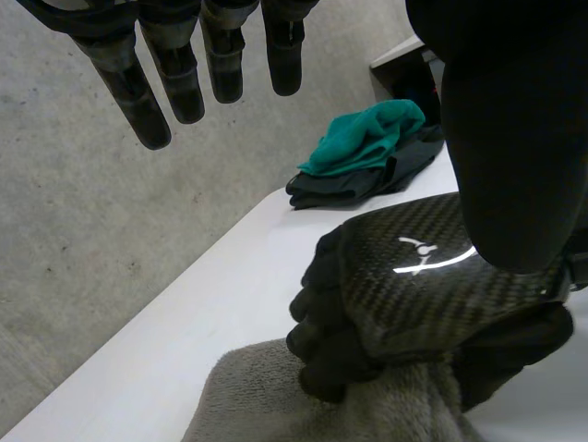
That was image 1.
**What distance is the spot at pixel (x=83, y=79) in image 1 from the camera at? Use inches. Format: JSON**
{"estimate_in": 25.6}

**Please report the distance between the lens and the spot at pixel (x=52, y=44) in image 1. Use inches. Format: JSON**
{"estimate_in": 24.4}

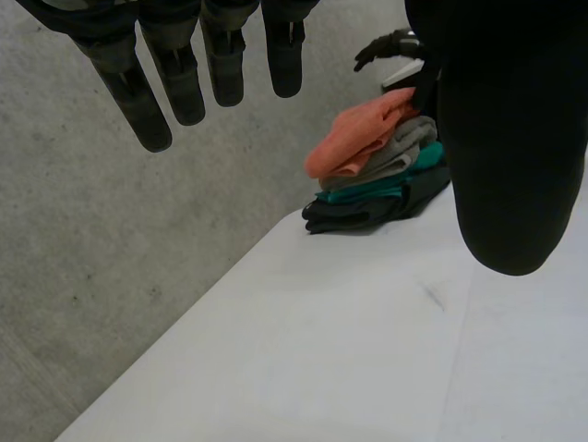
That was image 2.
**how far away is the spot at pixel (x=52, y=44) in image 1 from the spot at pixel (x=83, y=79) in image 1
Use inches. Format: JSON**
{"estimate_in": 2.6}

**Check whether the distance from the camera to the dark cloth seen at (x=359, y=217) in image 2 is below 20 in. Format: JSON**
{"estimate": false}

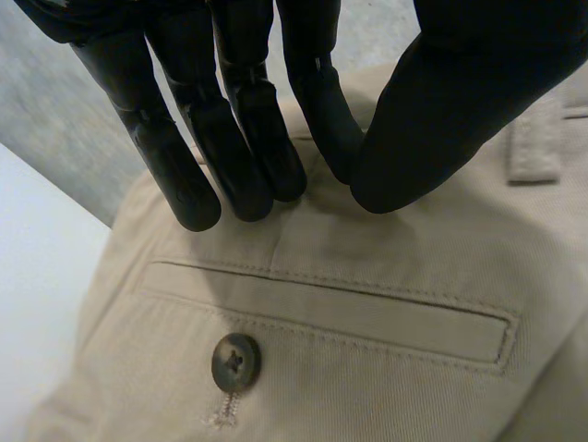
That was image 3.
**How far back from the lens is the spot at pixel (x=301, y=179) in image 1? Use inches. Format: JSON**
{"estimate_in": 28.0}

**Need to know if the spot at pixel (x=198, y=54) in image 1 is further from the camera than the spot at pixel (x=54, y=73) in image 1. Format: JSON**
{"estimate": true}

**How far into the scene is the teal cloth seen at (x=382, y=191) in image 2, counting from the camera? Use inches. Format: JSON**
{"estimate_in": 25.0}

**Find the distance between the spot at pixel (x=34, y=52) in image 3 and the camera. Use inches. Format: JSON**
{"estimate_in": 16.8}

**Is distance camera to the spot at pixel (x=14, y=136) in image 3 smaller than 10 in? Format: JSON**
{"estimate": false}

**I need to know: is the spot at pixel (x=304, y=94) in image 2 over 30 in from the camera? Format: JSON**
{"estimate": true}

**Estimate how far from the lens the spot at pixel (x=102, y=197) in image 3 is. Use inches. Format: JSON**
{"estimate_in": 18.6}

